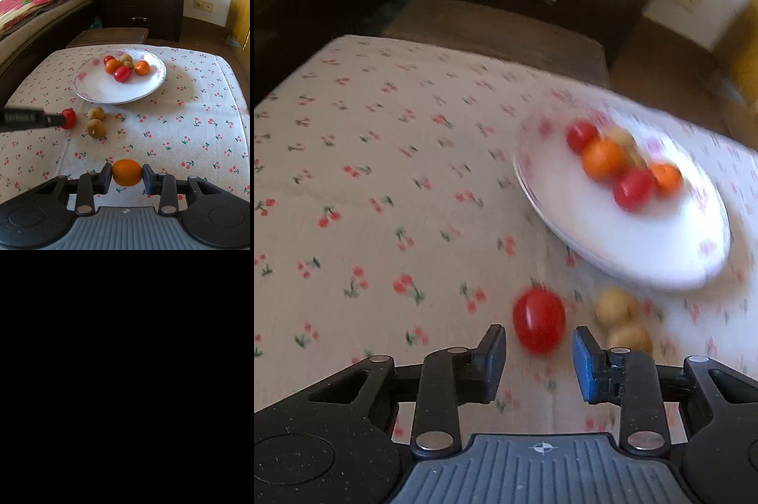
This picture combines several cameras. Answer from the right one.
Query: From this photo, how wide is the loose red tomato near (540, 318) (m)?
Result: 0.029 m
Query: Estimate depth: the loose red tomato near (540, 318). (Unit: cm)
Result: 18.7 cm
